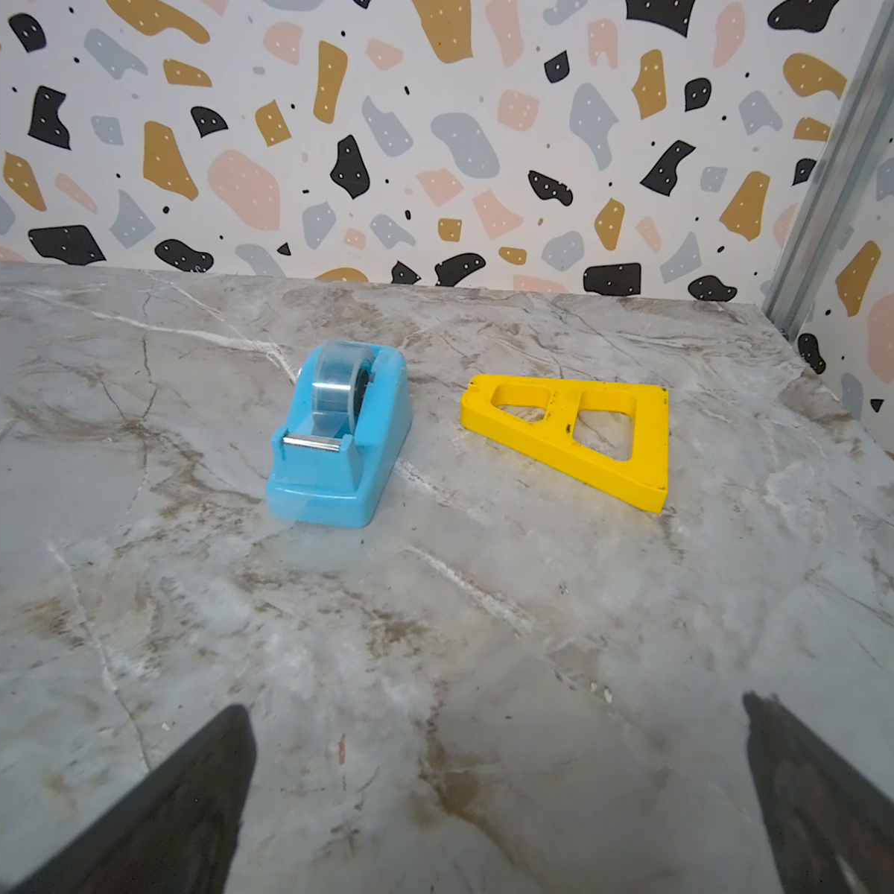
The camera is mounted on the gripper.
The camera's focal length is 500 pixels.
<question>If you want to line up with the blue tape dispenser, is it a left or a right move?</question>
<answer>left</answer>
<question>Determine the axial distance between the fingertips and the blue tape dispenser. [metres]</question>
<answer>0.137</answer>
